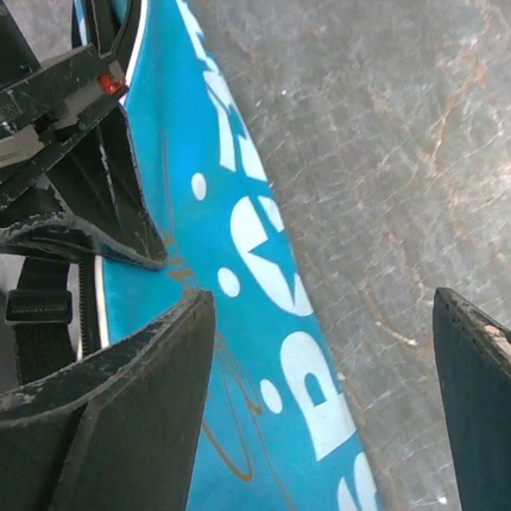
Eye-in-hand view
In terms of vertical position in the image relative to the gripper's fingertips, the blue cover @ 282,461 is further down.
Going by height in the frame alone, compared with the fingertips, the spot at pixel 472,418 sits lower.
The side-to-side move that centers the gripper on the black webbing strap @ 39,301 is 4 inches left.
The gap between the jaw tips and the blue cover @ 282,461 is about 5 inches.
